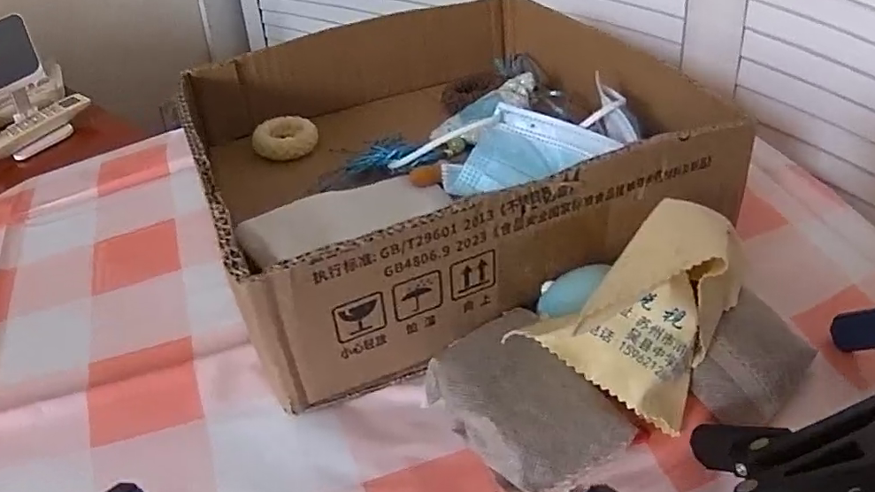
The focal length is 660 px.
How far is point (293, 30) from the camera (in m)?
0.935
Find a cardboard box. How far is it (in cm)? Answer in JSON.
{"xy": [353, 317], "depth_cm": 25.0}
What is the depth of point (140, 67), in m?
0.964
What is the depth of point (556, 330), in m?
0.246
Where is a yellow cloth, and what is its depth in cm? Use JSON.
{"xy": [648, 325], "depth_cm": 23.2}
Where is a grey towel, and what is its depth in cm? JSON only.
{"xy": [530, 417], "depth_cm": 23.3}
